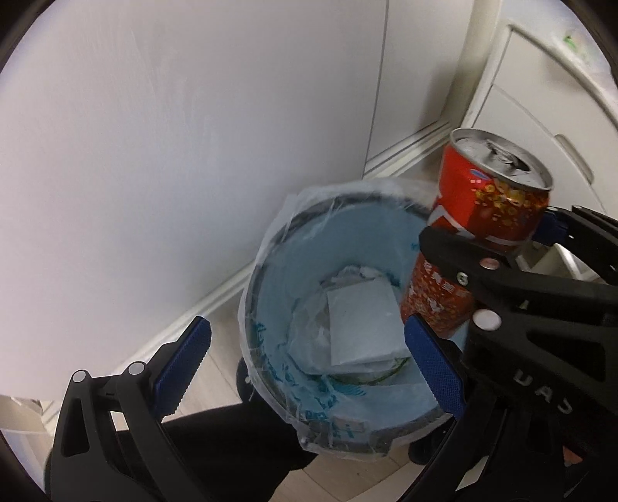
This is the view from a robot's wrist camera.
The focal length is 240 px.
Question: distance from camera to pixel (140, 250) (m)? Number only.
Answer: 0.205

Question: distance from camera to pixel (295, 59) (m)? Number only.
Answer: 0.163

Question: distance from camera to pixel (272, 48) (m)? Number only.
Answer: 0.141

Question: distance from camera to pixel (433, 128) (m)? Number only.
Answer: 0.541

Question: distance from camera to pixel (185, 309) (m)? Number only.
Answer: 0.353

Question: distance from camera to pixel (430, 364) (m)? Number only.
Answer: 0.079

